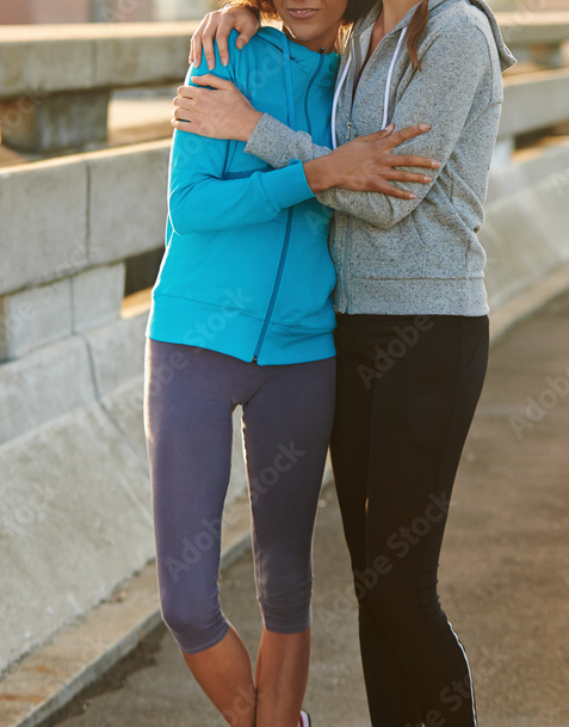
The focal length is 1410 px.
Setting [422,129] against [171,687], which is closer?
[422,129]

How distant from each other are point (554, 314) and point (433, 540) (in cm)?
680

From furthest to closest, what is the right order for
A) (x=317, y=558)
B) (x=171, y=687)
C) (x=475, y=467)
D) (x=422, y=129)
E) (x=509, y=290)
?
(x=509, y=290) → (x=475, y=467) → (x=317, y=558) → (x=171, y=687) → (x=422, y=129)

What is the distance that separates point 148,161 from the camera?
5264mm

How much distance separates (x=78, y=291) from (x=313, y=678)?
1612 mm

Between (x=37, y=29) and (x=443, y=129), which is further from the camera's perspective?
(x=37, y=29)

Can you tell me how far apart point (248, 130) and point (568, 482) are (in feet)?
11.5

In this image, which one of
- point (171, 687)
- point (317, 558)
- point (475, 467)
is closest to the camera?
point (171, 687)

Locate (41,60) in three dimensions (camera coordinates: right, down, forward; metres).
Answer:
(-0.80, -1.00, 4.70)

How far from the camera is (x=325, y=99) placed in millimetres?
3318

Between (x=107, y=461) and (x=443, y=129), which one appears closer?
(x=443, y=129)

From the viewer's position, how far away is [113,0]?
41873 mm

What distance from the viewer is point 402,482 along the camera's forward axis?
10.4 ft

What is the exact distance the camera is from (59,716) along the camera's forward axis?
13.0ft

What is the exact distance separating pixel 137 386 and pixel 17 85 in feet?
3.95

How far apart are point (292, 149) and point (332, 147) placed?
0.15 metres

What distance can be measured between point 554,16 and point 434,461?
531 inches

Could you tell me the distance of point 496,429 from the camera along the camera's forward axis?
23.2 ft

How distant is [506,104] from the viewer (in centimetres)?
976

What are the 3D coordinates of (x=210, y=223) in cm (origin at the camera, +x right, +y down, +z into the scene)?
(-16, -31, 313)

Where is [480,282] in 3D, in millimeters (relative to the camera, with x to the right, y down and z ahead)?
(446, -185, 3202)

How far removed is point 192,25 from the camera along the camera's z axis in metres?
7.17

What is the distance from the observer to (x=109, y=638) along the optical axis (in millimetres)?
4331
